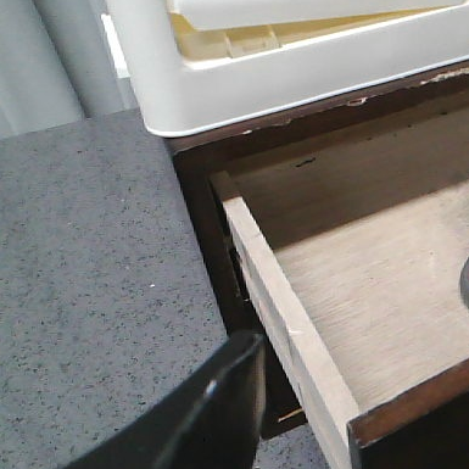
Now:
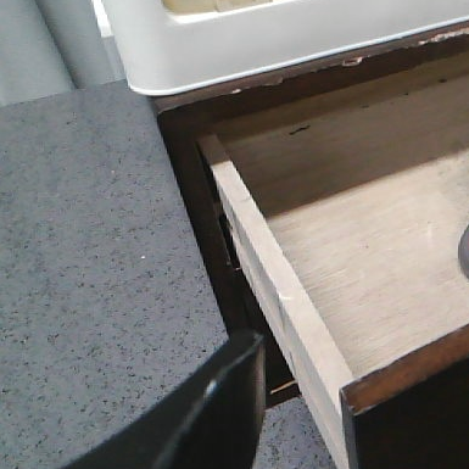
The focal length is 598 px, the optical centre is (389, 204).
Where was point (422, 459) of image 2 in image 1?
out of view
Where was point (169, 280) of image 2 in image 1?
[178, 308]
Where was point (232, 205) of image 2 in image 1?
[242, 240]
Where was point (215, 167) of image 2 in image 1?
[226, 204]
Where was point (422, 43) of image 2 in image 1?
[423, 83]
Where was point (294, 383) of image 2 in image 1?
[301, 411]
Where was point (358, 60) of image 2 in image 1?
[362, 100]
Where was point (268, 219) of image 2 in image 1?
[276, 252]
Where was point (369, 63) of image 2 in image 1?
[373, 103]
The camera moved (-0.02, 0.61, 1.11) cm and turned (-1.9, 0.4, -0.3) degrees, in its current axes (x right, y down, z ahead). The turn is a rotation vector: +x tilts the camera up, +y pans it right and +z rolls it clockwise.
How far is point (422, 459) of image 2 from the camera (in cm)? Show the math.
In image 1: out of view, so can't triangulate
Depth by eye ≈ 18.5 cm
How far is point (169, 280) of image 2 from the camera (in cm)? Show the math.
In image 1: (178, 308)
Lens distortion: small
With the camera's turn undone = (178, 308) rotated by (1.9, -0.4, 0.3) degrees = (174, 287)
Parallax in y = 287 − 280 = 7 px, too small to triangulate
Depth by eye ≈ 45.5 cm
